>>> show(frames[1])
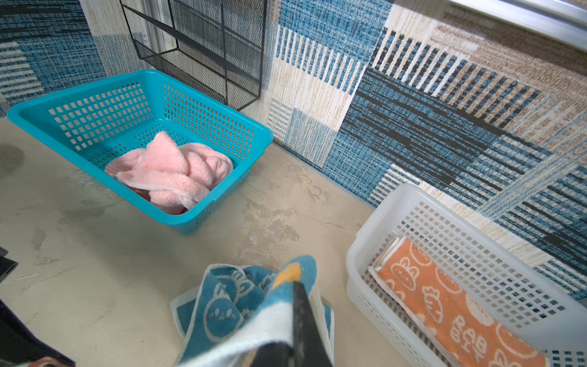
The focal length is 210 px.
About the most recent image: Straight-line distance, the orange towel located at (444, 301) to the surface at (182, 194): 46.9 cm.
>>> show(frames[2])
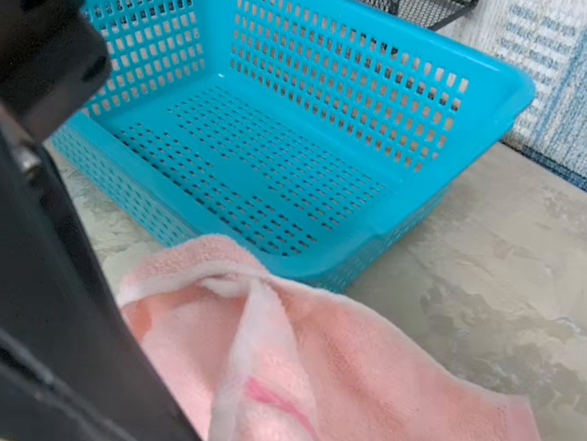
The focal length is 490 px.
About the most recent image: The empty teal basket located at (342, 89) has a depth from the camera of 45.4 cm.
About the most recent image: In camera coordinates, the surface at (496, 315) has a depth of 34.1 cm.
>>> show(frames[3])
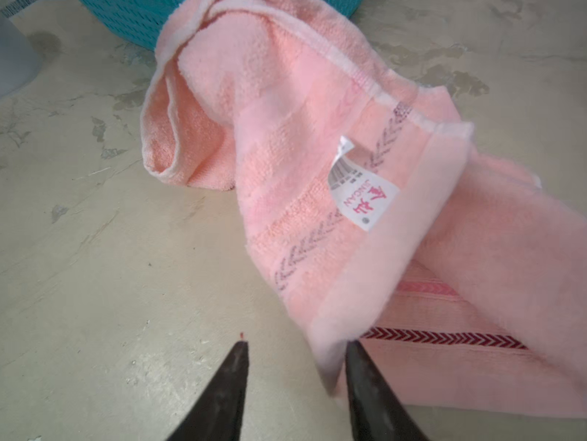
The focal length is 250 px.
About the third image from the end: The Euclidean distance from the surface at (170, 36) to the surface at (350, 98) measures 56.5 cm.
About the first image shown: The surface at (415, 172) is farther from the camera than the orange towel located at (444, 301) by 8.1 cm.
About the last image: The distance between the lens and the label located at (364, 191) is 11.3 cm.
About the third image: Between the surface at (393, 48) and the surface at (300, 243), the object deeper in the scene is the surface at (393, 48).
